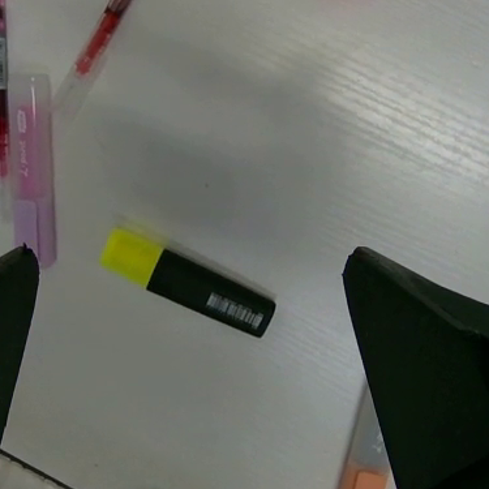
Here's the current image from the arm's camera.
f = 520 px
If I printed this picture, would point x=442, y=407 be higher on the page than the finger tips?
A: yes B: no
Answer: B
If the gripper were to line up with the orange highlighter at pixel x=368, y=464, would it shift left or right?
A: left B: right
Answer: B
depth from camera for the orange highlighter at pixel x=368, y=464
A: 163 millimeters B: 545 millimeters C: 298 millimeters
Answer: C
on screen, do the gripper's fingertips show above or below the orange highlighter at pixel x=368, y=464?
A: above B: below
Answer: A
